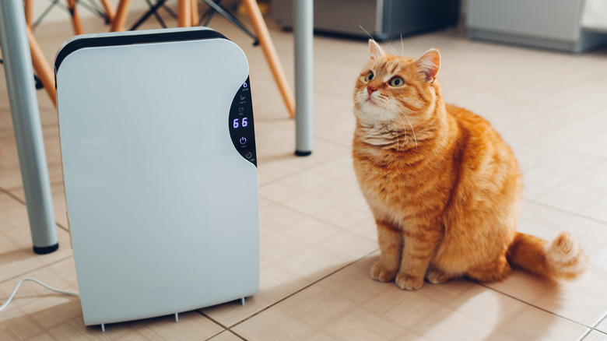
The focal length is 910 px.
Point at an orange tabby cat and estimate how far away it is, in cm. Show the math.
Position in the image: (441, 183)
Edges: (364, 68), (504, 276)
Size in pixels = sqrt((504 - 364)**2 + (276 - 68)**2) = 251 px
True size ~ 39.2 cm
Depth = focal length * true size / size in pixels = 910 * 39.2 / 251 = 142.1 cm
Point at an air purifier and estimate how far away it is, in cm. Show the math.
Position in the image: (157, 172)
Edges: (148, 32), (169, 312)
Size in pixels = sqrt((169 - 148)**2 + (312 - 32)**2) = 281 px
True size ~ 40.4 cm
Depth = focal length * true size / size in pixels = 910 * 40.4 / 281 = 130.8 cm
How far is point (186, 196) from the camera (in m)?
1.336
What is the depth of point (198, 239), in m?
1.369
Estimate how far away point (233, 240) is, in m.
1.394
